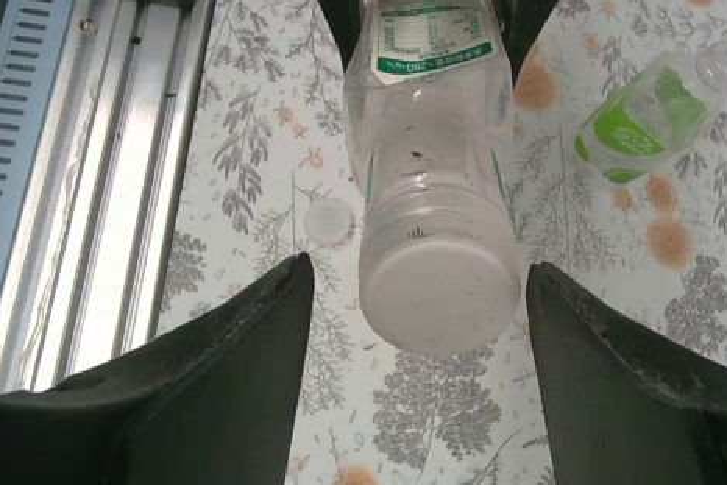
To bring the green-tinted plastic bottle seen at (641, 114) and the gripper together by moving only the green-tinted plastic bottle seen at (641, 114), which way should it go in the camera view: left or right?
A) right B) left
B

Sliding the green-tinted plastic bottle seen at (641, 114) away from the small white round cap seen at (331, 222)? Push it left or right, as the camera sees it?
A) right B) left
A

For a loop over y counting up from 0 in top-left-origin pixel coordinates, which is reached first, the small white round cap seen at (331, 222) or the green-tinted plastic bottle seen at (641, 114)?
A) the green-tinted plastic bottle B) the small white round cap
A

As the camera sees it, are both 'the gripper isn't left of the small white round cap seen at (331, 222)' and 'the small white round cap seen at (331, 222) isn't right of the gripper' true?
A) yes B) no
A

